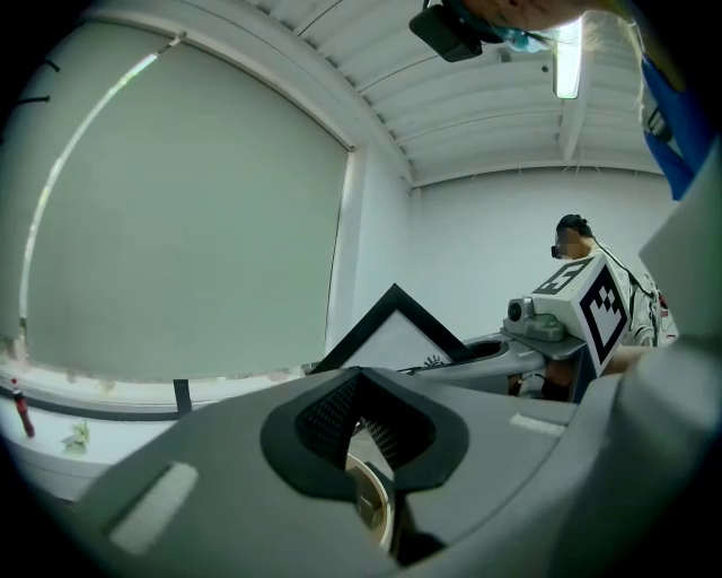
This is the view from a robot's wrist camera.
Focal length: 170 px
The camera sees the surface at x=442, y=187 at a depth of 214 cm.
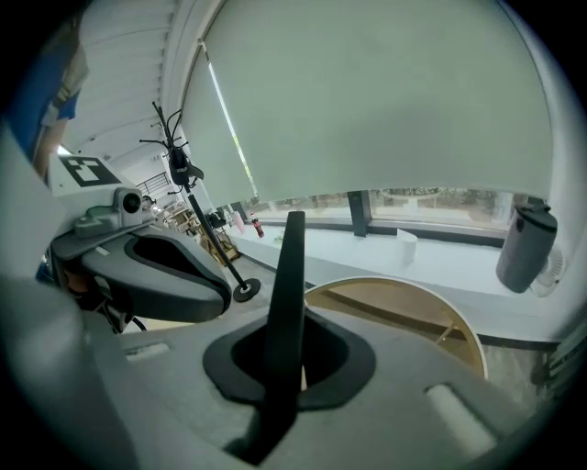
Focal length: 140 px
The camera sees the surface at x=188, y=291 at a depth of 7 cm.
